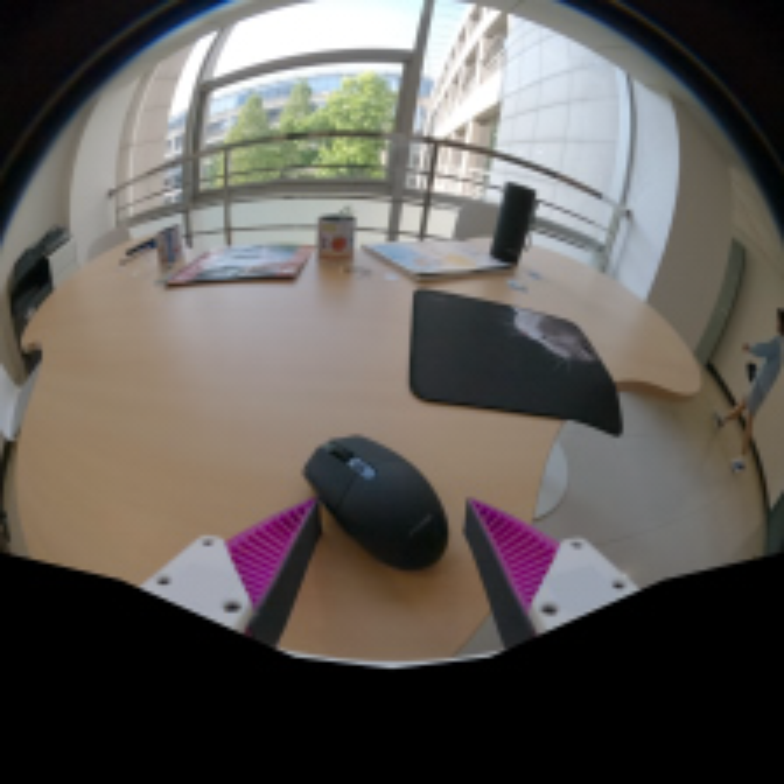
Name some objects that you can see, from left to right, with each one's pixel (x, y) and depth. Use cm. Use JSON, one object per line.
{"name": "metal can", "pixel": [169, 250], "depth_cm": 51.4}
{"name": "colorful magazine", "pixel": [232, 260], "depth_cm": 50.8}
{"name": "metal can", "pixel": [337, 232], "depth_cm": 48.2}
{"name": "black computer mouse", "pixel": [379, 498], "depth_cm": 16.8}
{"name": "colorful magazine", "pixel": [421, 260], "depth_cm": 54.5}
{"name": "black mouse pad", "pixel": [463, 351], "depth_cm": 34.9}
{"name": "black rectangular speaker", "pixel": [519, 201], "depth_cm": 56.7}

